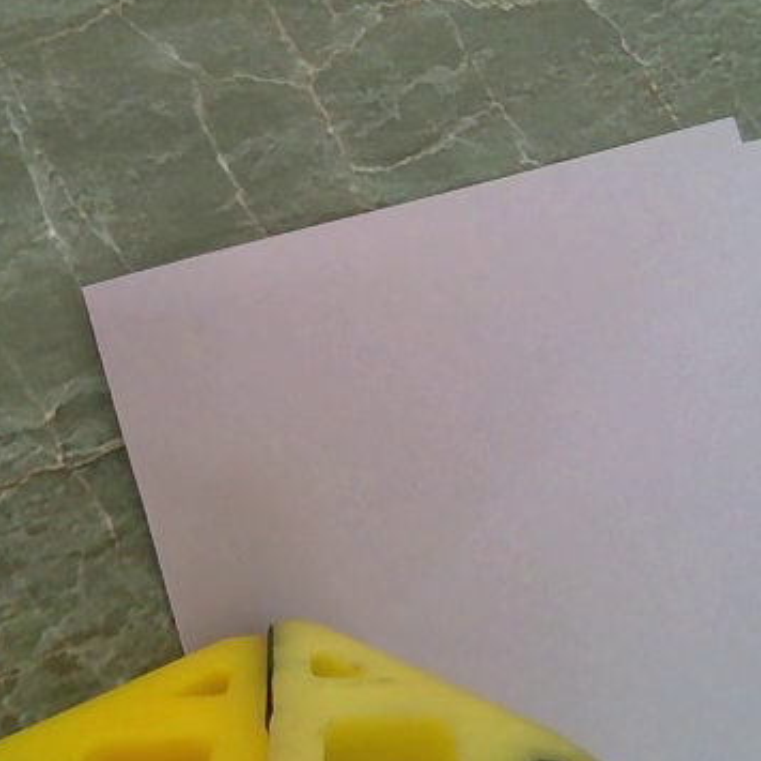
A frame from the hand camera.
Question: Fingertips to the paper at pixel 522,467, what's the distance (mm)?
Answer: about 38 mm

